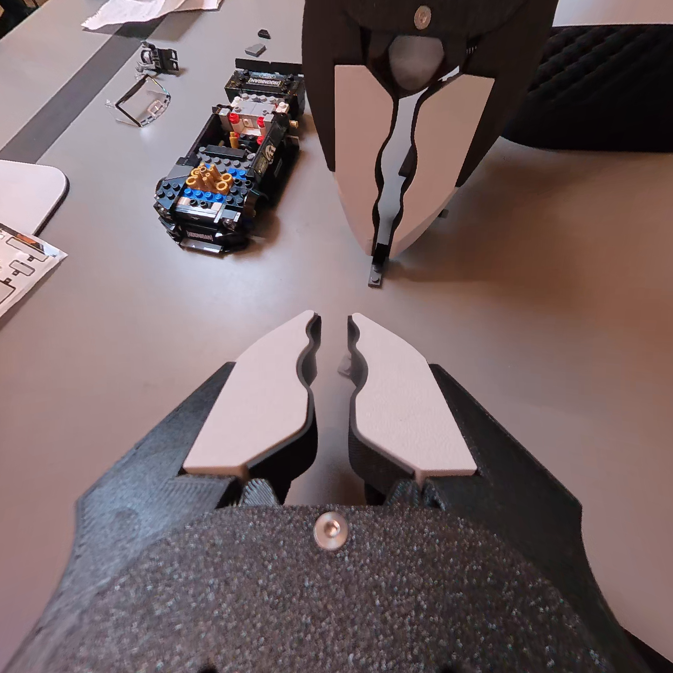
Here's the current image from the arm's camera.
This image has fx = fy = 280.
how far away is the spot at pixel [55, 263] from the camera in this shot
A rough figure will do. -> 21 cm
please estimate depth for the spot at pixel [490, 500]
A rough figure will do. -> 6 cm
What is the depth value of the spot at pixel [389, 434]? A rough figure will do. -> 7 cm
Which object, the spot at pixel [510, 175] or the spot at pixel [197, 450], has more distance to the camera? -> The spot at pixel [510, 175]
What distance separates the spot at pixel [261, 63] from the camera? A rough figure will do. -> 23 cm
In three-dimensional space, how far apart are the spot at pixel [261, 63] and the spot at pixel [490, 500]? A rough figure will do. -> 33 cm
